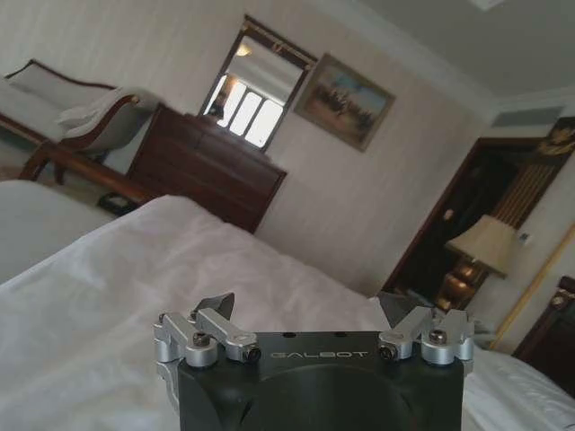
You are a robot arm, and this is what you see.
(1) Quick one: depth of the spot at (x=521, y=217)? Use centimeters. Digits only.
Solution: 255.5
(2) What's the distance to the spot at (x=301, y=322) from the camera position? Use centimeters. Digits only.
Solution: 97.8
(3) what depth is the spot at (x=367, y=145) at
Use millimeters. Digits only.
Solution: 3506
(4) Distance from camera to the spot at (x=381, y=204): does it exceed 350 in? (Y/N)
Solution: N
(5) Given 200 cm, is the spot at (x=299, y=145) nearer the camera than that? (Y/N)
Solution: N
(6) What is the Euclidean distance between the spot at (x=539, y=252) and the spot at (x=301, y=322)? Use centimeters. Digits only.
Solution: 207.5
